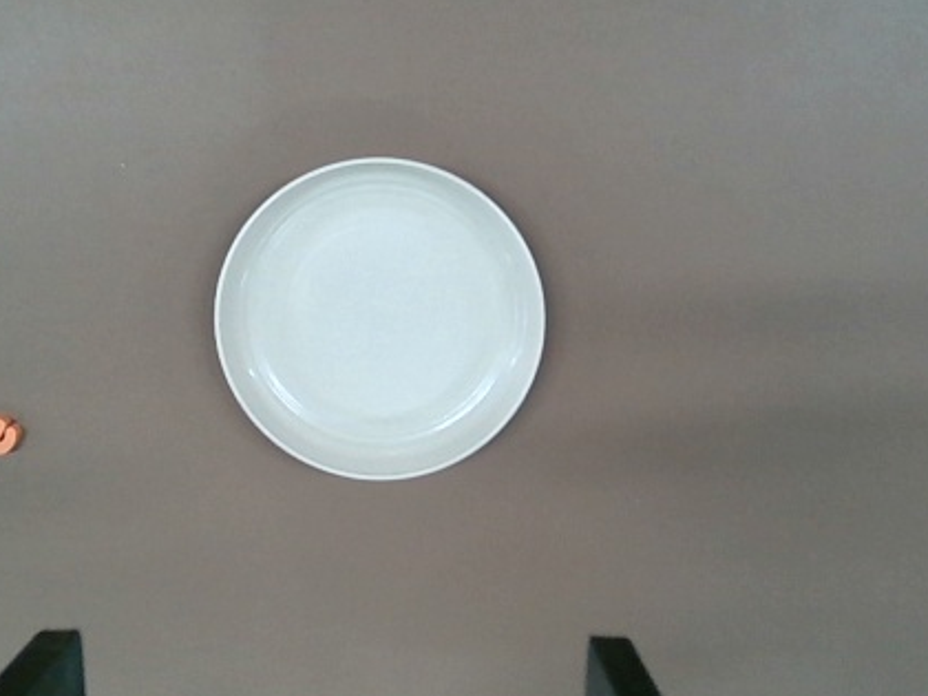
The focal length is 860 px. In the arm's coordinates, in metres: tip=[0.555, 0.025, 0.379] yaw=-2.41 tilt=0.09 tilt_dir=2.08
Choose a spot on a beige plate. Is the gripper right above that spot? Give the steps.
Beige plate: pixel (381, 314)
Going straight down, the gripper lands at: (387, 313)
Offset right in the picture ≈ -0.003 m
Offset up in the picture ≈ -0.001 m
Picture right, in the arm's axes = (cos(yaw), sin(yaw)) = (cos(-2.41), sin(-2.41)) = (-0.744, -0.668)
Picture up, in the arm's axes = (-sin(yaw), cos(yaw)) = (0.668, -0.744)
Move = offset right × picture right + offset up × picture up = -0.003 × (-0.744, -0.668) + (-0.001) × (0.668, -0.744) = (0.002, 0.003) m
Target = tip + move = (0.555, 0.025) + (0.002, 0.003) = (0.557, 0.028) m
Distance to move = √(0.002² + 0.003²) = 0.004 m
Lined up (within 0.02 m)? 0.004 < 0.02, so yes
